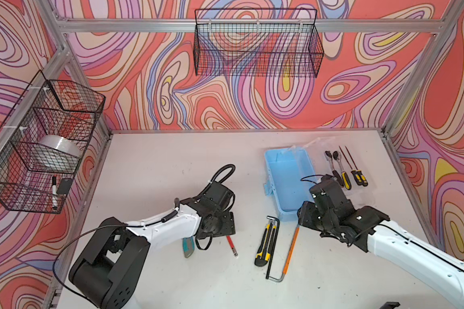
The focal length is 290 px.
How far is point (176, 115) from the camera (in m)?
1.217
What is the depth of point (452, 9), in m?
0.885
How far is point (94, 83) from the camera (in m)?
1.080
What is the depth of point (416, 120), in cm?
110.4
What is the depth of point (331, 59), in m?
1.048
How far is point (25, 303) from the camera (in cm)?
78.4
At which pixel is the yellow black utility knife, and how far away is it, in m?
(263, 254), 0.888 m
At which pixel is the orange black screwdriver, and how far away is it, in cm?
(356, 177), 94.7 cm
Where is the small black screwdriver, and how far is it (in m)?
(360, 174), 0.959 m
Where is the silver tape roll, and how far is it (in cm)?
(56, 144), 74.7 cm
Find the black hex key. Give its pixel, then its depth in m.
(277, 230), 0.947 m
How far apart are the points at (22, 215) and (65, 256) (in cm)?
22.8
